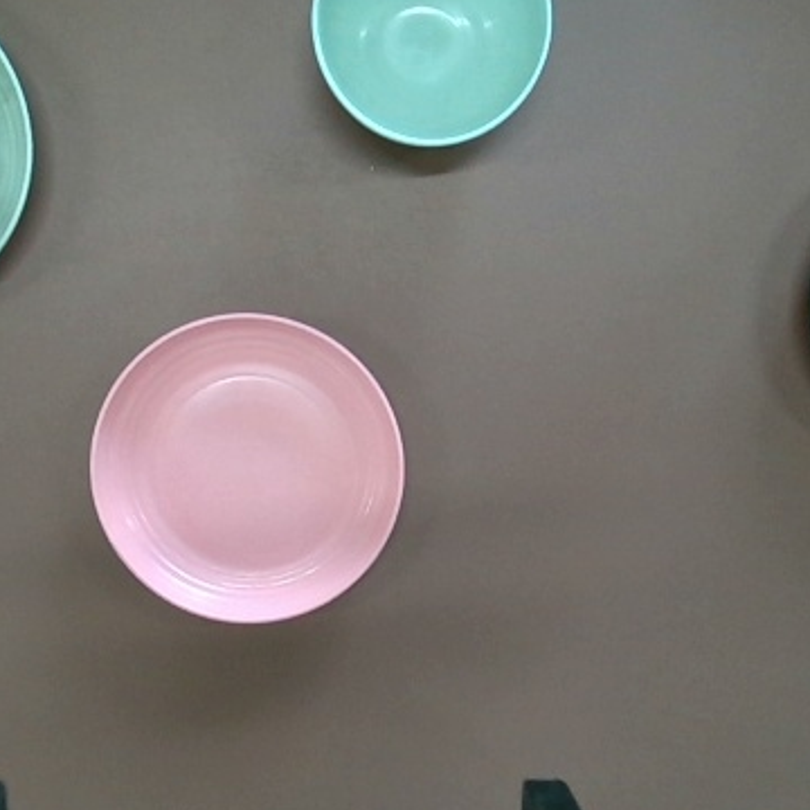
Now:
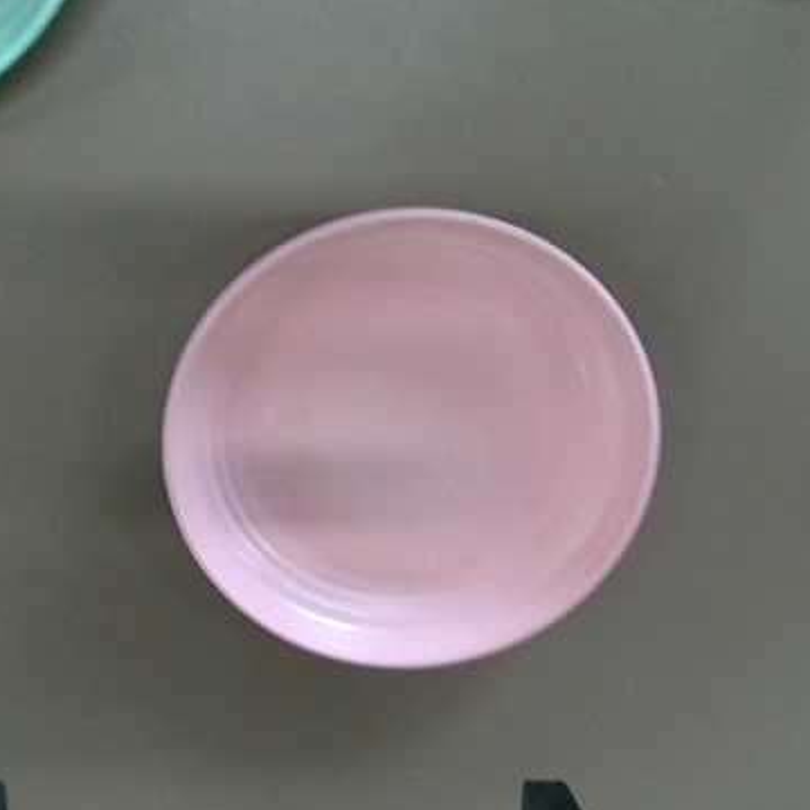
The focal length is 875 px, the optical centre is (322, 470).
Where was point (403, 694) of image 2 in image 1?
[285, 659]
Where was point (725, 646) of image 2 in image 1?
[505, 592]
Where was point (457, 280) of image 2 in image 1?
[262, 358]
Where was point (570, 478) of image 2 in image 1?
[359, 475]
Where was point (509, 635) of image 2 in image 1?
[338, 589]
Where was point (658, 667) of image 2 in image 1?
[462, 614]
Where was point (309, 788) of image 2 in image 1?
[230, 749]
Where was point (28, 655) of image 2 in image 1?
[17, 659]
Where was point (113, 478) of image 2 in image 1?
[66, 517]
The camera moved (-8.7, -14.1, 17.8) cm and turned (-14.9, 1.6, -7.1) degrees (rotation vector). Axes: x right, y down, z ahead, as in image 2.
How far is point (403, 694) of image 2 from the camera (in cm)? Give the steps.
Match in image 1: (285, 659)
Lens distortion: small
With the camera's turn undone = (285, 659) rotated by (14.9, -1.6, 7.1) degrees = (253, 422)
Parallax in y = 422 - 694 = -272 px
Pixels from centre = 422 - 470 = -48 px
Depth = (focal length · move down - pixels from centre · move ahead) / parallax = (875 · (-14.1) - (-48) · 17.8) / (-272) = (-12337.5 - (-854.4)) / (-272) = -11483.1 / (-272) = 42.2 cm
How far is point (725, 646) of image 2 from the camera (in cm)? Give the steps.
Match in image 1: (505, 592)
Lens distortion: small
With the camera's turn undone = (505, 592) rotated by (14.9, -1.6, 7.1) degrees = (476, 384)
Parallax in y = 384 - 646 = -262 px
Pixels from centre = 384 - 470 = -86 px
Depth = (focal length · move down - pixels from centre · move ahead) / parallax = (875 · (-14.1) - (-86) · 17.8) / (-262) = (-12337.5 - (-1530.8)) / (-262) = -10806.7 / (-262) = 41.2 cm
